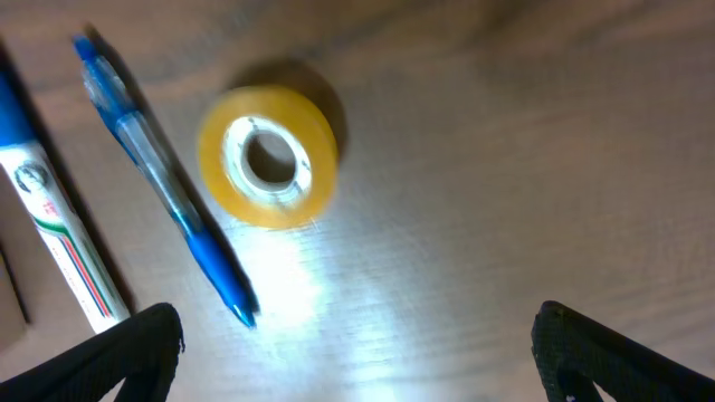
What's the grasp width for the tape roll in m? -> 0.054m.
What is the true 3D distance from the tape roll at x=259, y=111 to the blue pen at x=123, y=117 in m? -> 0.059m.
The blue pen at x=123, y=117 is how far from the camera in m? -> 0.145m.
